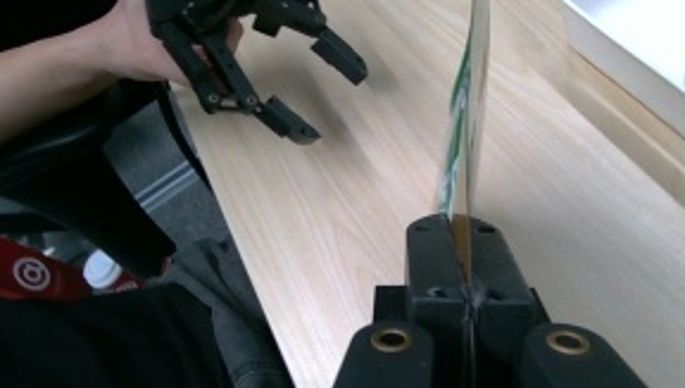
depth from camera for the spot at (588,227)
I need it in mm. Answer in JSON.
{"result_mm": 276}
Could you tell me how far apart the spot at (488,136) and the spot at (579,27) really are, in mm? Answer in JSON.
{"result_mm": 85}
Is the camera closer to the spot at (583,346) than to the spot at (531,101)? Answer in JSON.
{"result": true}
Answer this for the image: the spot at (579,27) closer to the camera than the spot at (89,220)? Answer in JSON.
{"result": true}
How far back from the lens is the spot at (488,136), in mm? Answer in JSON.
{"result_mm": 334}
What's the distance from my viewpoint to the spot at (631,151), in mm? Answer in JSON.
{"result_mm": 287}
